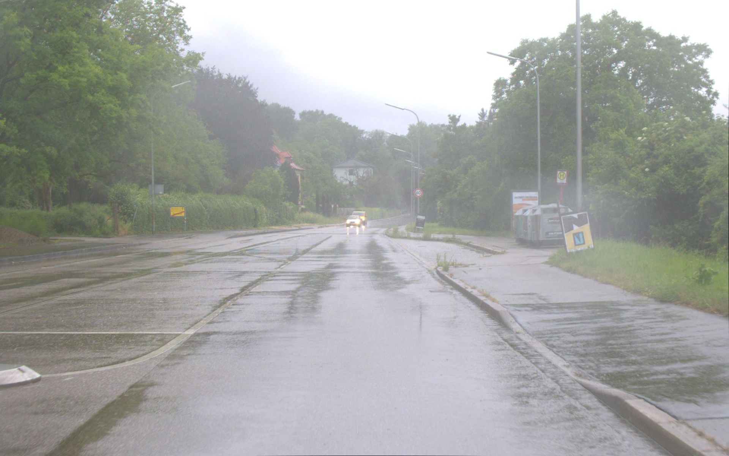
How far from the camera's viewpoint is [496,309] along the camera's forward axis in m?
18.8

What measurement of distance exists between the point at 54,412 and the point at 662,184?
37139 mm

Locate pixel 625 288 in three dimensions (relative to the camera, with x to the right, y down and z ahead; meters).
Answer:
(4.12, 1.01, 20.32)

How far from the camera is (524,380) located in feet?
36.2

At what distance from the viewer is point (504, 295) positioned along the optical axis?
1959 cm

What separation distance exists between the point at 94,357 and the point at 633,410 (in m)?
4.56

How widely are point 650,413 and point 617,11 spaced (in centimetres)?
6812

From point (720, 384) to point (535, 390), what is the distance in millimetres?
1465

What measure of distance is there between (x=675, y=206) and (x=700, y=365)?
3476 centimetres

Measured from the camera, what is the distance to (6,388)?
10671mm

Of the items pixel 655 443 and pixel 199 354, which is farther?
pixel 199 354

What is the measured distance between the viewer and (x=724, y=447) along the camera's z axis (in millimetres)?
7593

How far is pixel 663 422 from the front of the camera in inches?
335

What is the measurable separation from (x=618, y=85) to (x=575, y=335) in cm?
5544

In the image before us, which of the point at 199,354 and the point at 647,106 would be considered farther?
the point at 647,106

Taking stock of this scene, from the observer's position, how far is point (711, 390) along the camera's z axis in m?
9.89

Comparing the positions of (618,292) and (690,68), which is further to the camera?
(690,68)

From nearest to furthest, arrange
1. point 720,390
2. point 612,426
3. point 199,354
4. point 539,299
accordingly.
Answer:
1. point 612,426
2. point 720,390
3. point 199,354
4. point 539,299

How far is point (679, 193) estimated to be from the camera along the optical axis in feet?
150

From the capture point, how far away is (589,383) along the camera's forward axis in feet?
36.1

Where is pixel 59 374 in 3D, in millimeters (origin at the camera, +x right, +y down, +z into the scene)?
(-2589, 1286, 11145)

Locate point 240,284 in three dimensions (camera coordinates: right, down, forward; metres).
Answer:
(-2.31, 1.15, 24.78)

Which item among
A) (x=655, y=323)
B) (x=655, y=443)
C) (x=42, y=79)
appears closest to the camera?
(x=655, y=443)
